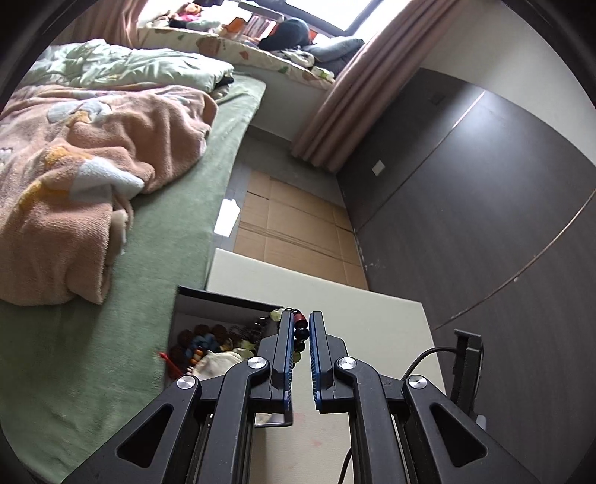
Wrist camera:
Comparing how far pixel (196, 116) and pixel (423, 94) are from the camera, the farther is pixel (423, 94).
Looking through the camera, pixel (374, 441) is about 0.042 m away.
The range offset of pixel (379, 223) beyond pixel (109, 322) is 1.026 m.
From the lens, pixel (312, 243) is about 1.130 m away.
